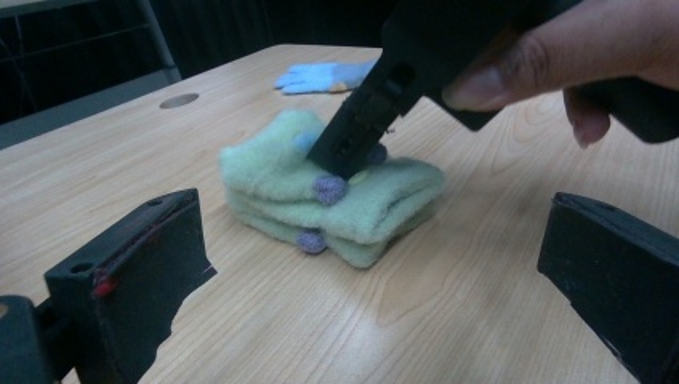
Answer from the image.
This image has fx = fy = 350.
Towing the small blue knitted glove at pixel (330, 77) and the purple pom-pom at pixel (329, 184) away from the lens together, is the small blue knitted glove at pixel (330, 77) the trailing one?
no

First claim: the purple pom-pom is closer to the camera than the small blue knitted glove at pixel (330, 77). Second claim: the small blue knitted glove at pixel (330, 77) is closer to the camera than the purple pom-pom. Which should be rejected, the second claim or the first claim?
the second claim

